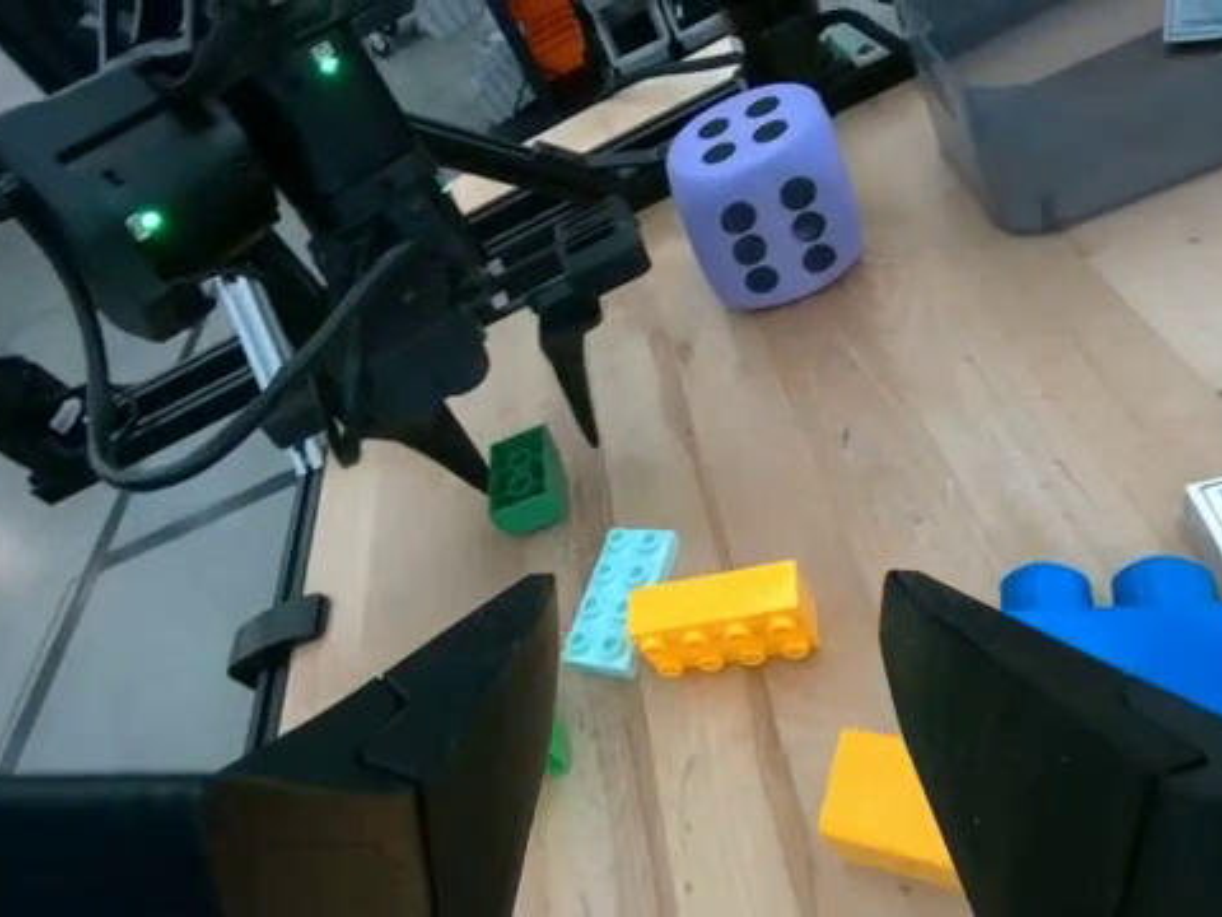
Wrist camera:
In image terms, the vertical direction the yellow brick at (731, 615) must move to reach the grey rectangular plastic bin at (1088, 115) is up.
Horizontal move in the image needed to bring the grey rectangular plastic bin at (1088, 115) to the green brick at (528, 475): left.
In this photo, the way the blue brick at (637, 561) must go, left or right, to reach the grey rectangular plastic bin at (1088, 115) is right.
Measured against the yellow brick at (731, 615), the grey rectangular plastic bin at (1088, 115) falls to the right in the image.
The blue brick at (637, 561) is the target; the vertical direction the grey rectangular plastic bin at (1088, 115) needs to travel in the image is down.
